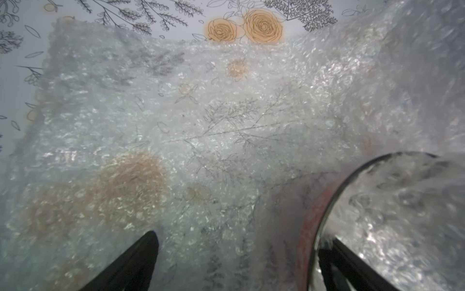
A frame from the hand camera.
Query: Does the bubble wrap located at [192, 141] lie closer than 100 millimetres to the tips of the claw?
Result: yes
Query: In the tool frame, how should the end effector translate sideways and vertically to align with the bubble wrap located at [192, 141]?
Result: left by 31 millimetres and up by 35 millimetres
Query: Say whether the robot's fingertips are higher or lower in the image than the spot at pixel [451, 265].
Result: higher
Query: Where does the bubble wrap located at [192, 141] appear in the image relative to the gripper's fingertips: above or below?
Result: above
